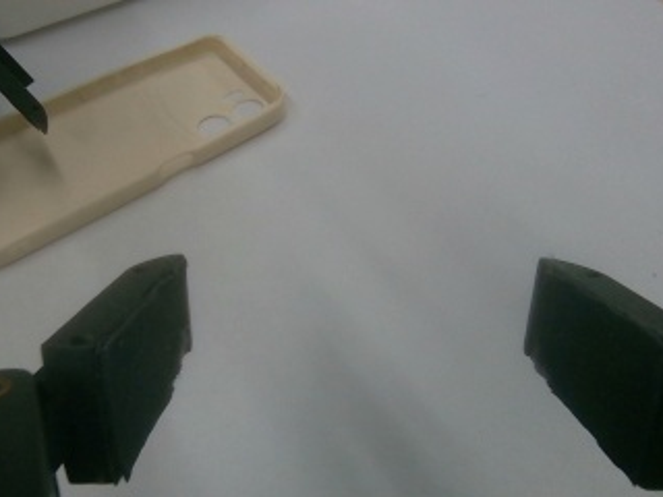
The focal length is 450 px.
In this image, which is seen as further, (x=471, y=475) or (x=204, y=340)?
(x=204, y=340)

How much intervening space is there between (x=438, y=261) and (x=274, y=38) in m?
0.180

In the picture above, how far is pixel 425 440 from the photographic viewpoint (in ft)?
0.516

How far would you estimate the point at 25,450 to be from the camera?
0.162 ft

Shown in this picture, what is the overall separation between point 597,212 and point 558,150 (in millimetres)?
41

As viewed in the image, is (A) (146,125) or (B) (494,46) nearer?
(A) (146,125)

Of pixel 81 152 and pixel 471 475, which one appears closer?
pixel 471 475

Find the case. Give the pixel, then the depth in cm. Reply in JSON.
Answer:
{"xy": [96, 141], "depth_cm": 22.8}

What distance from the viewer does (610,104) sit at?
0.253 metres

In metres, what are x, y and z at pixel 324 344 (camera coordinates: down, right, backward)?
(0.037, -0.003, -0.175)

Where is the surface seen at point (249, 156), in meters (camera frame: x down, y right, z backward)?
(-0.047, -0.041, -0.226)

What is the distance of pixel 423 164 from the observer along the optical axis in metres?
0.226

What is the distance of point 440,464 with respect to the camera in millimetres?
153

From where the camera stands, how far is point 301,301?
0.185 meters

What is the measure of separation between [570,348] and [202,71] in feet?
0.800

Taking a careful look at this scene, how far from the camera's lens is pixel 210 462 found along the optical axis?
0.497 ft

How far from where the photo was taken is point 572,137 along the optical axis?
239 millimetres

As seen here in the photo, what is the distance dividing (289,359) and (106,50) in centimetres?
22.5
